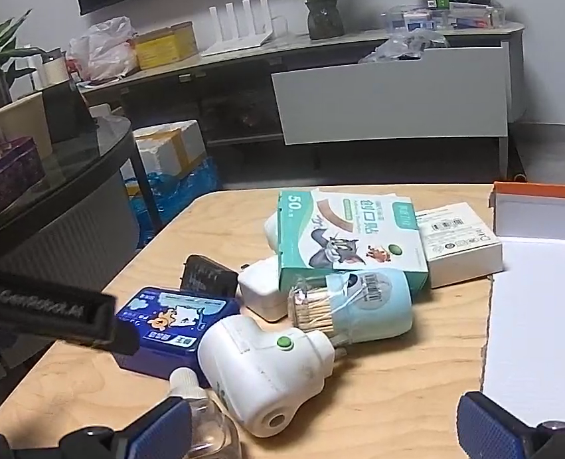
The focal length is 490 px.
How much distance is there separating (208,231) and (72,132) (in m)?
0.498

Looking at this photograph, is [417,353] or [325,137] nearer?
[417,353]

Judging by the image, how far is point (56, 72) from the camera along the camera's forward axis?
5.580 feet

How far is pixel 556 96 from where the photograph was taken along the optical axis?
1.484 meters

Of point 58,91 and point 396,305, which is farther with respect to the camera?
point 58,91

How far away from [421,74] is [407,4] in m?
0.521

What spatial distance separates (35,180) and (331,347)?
20.56 inches

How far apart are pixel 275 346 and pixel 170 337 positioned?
3.33 inches

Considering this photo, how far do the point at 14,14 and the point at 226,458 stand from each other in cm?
245.3

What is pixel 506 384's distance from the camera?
0.820ft

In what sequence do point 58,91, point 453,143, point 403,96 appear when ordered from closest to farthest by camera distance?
point 58,91
point 403,96
point 453,143

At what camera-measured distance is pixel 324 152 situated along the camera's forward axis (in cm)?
176.4

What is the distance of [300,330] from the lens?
27.4 cm

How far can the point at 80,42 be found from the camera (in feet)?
5.080

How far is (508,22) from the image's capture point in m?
1.332

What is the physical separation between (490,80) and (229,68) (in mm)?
775

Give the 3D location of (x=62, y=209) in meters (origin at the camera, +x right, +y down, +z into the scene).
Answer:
(-0.283, -0.031, 0.593)

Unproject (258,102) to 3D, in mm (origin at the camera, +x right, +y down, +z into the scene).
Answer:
(-79, -403, 1534)

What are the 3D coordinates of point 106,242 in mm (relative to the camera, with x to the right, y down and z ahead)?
(-286, 16, 768)

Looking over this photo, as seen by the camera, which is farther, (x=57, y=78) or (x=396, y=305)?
(x=57, y=78)

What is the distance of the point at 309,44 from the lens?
135.6 centimetres

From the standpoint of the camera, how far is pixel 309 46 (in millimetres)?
1329

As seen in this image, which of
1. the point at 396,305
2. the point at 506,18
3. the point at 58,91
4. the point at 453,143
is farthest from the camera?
the point at 453,143
